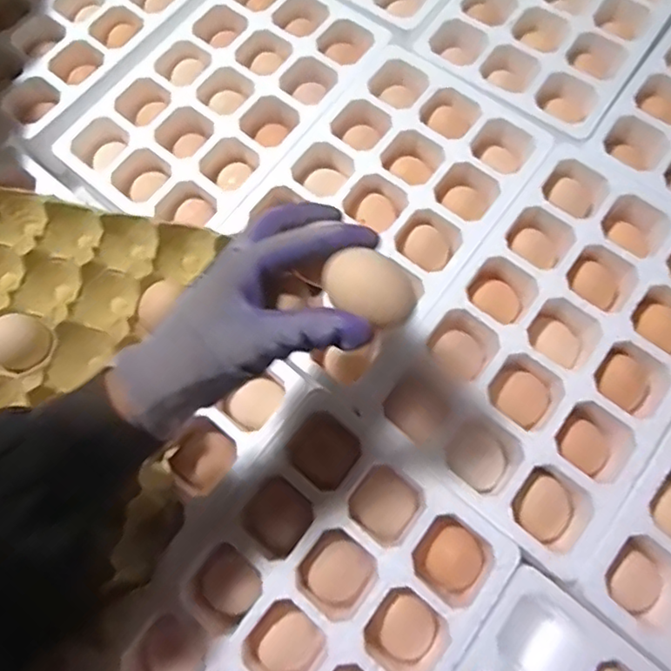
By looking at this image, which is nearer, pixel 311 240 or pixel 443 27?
pixel 311 240

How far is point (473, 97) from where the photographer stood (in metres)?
0.548

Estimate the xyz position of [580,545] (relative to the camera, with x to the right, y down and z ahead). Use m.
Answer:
(0.167, 0.139, 0.460)

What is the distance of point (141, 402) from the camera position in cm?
30.9

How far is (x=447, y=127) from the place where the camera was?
56.4cm

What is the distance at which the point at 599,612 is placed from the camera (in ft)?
1.487

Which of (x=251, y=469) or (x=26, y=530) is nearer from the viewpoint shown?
(x=26, y=530)

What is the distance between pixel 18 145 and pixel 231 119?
0.679ft

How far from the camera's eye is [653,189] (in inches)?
20.44

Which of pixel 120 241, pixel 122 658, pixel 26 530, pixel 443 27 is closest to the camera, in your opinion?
pixel 26 530

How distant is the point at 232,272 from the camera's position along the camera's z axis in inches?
12.69

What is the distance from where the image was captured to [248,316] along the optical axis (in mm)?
316

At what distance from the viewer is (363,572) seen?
492mm

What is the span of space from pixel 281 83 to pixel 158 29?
0.143 meters

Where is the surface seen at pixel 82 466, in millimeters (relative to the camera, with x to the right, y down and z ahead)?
(-124, 62, 314)

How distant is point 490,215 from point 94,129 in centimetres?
38.6

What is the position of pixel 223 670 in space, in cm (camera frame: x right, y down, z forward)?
(-7.4, 21.3, 44.4)

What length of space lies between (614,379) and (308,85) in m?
0.381

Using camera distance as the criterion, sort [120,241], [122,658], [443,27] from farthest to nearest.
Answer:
[443,27], [120,241], [122,658]

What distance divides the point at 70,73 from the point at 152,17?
102mm

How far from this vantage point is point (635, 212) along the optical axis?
53.8cm

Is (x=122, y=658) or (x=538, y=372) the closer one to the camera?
(x=122, y=658)

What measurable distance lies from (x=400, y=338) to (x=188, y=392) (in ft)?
0.729
